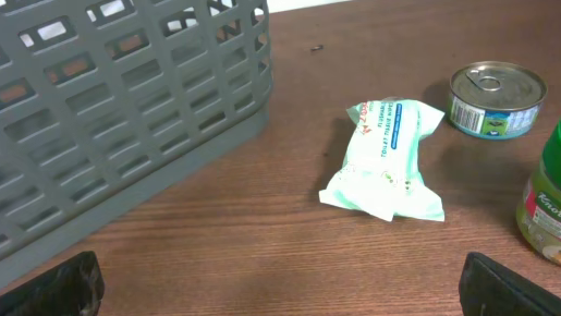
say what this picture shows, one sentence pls A wooden table with a grey plastic basket on the left, a pale packet in the middle, and a short can and a green container on the right, with dark gripper tips at the bottom corners.
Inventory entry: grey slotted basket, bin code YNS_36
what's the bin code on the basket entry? YNS_36
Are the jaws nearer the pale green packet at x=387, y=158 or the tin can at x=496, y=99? pale green packet
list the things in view Grey slotted basket, pale packet, short can with a pull tab, part of a green container, and two dark gripper tips.
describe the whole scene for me The camera looks across a brown wooden tabletop with a grey perforated basket filling the upper left. A whitish-green packet lies flat on the table, with a short metal can behind it to the right and a green container cut off by the right edge. Dark gripper tips poke in at both bottom corners.
